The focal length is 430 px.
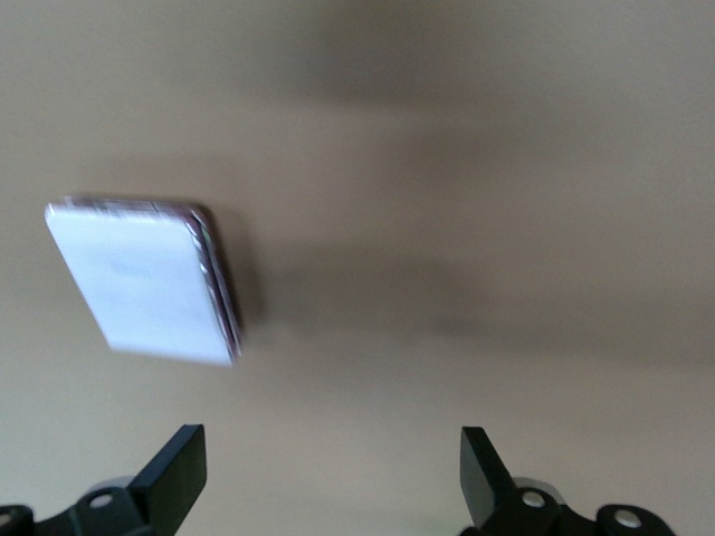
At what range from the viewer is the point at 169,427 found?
11.68 inches

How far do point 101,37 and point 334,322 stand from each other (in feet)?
0.492

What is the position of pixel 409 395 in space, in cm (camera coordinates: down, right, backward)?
(6.8, 2.7, -23.9)

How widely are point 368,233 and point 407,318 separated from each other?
49mm

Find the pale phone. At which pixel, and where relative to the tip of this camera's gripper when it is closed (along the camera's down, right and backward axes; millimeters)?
[145,279], offset (-59, -92, -40)

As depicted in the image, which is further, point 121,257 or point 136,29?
point 121,257

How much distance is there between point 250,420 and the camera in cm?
27.7

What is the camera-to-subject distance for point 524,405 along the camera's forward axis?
0.229 meters

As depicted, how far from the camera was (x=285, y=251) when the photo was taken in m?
0.198

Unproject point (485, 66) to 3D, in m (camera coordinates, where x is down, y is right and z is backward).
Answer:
(-0.068, 0.041, -0.141)

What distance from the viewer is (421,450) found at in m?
0.266

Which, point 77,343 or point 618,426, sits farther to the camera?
point 77,343

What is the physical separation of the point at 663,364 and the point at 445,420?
0.111 m

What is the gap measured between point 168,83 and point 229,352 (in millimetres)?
128

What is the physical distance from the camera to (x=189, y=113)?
0.549 ft

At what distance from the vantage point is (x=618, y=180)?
0.155 meters

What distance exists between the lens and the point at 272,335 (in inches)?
9.08

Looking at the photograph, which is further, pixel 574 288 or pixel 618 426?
pixel 618 426
